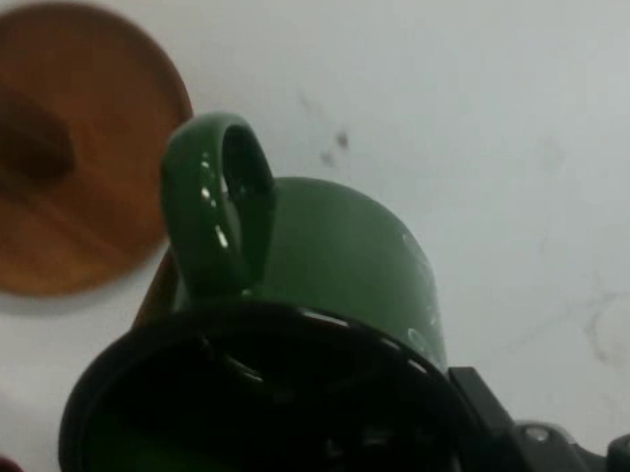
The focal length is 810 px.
Question: depth from camera for the surface at <532, 130>
Give it in m.
Answer: 0.391 metres

Question: quick q: the surface at <559, 40> under 0.17 metres from the cam? True or false?
Answer: false

Question: What's the distance to the surface at <580, 71> from the camera position? Give it in m.
Answer: 0.393 metres

Question: What's the range from the camera to the surface at <73, 337>? Give it in m.
Answer: 0.401 metres

Question: How far do you reckon the surface at <580, 71> is from the surface at <73, 337>? Give it in m.
Answer: 0.277 metres

Question: Depth of the surface at <8, 319> from the viewer? Give it in m.
Answer: 0.407 metres

